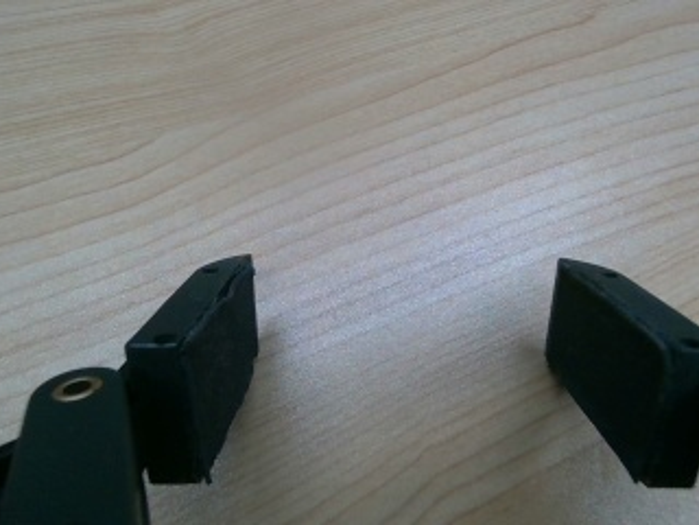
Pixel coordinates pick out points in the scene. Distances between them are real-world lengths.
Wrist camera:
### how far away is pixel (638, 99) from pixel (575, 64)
23 millimeters

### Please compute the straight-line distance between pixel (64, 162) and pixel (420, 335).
110 millimeters

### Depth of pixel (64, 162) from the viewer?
135 millimeters

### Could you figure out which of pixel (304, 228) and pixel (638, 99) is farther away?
Pixel (638, 99)

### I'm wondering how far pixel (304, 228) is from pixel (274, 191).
15 millimeters

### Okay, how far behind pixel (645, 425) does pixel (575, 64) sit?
88 millimeters

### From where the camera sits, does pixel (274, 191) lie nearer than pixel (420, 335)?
No

